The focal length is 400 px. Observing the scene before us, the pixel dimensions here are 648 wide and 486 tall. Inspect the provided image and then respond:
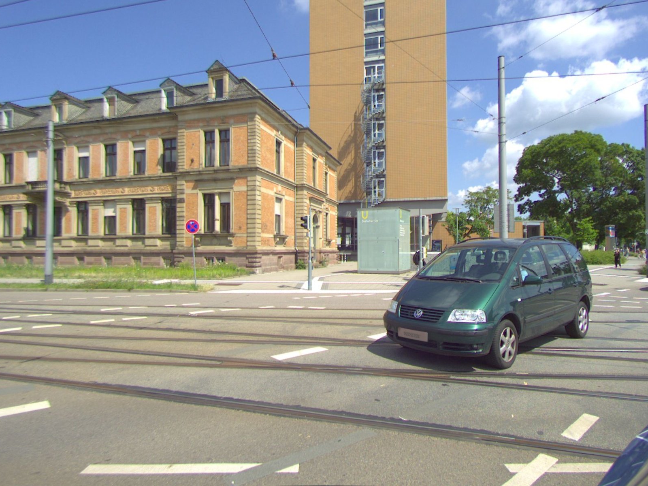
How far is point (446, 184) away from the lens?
48933 millimetres

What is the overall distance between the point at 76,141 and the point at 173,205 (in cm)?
998

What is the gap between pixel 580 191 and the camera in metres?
58.6

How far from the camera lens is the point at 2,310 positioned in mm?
10726

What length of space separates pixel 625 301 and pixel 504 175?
24.8ft

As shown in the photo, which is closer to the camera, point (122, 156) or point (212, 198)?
point (212, 198)

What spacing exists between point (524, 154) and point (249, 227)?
59031 millimetres

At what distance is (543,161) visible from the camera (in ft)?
236

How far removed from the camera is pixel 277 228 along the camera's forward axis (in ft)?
98.3

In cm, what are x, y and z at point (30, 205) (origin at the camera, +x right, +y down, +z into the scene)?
(-2405, -296, 3297)

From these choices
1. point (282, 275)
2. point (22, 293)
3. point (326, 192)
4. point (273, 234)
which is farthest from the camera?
point (326, 192)

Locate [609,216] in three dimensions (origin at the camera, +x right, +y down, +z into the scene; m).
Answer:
(42.25, -3.86, 59.35)

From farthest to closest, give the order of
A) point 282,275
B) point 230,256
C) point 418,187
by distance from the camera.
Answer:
point 418,187, point 230,256, point 282,275

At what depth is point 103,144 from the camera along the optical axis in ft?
99.6

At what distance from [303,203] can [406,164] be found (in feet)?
74.8

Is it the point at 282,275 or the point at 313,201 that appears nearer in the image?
the point at 282,275

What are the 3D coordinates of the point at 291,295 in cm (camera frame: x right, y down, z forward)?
(-121, 187, 1493)

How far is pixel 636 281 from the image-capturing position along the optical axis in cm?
2226

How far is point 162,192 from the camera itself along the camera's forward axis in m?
28.6

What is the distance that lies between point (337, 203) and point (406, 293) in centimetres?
3875

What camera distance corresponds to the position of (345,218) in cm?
5987

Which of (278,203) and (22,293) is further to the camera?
(278,203)

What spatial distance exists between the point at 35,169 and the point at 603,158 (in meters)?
76.4
